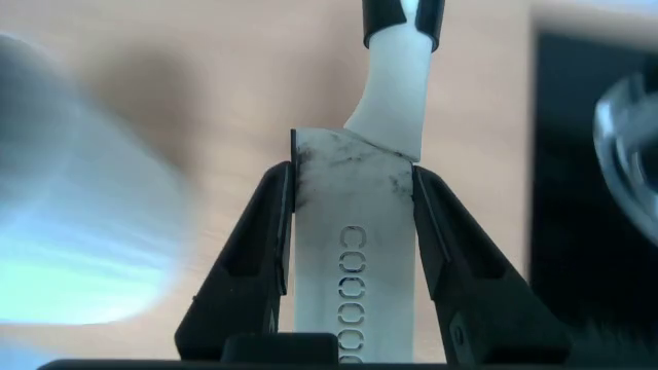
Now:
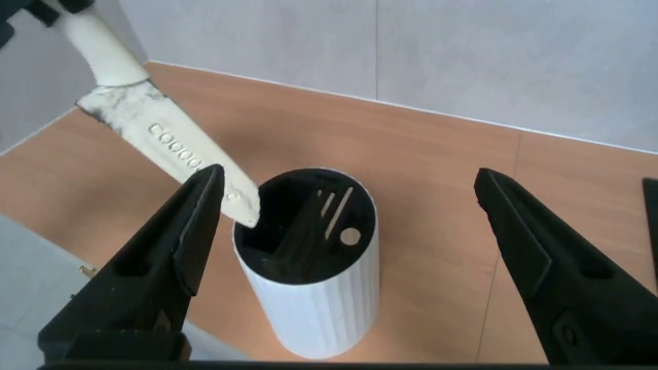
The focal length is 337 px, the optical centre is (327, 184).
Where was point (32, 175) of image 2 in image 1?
out of view
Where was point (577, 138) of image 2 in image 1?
out of view
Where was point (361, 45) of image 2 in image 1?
out of view
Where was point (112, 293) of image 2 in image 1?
on the gripper
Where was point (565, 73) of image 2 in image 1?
out of view
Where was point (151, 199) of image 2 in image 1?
out of view
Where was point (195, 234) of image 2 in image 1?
on the gripper
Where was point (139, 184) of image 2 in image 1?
out of view
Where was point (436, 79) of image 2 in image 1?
out of view
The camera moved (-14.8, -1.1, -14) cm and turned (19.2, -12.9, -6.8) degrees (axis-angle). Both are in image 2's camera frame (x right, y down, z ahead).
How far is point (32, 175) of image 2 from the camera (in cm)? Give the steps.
Same point in image 1: out of view, so can't triangulate
Depth by eye ≈ 80.0 cm
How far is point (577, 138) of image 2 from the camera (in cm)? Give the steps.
Same point in image 1: out of view, so can't triangulate
Depth by eye ≈ 63.9 cm
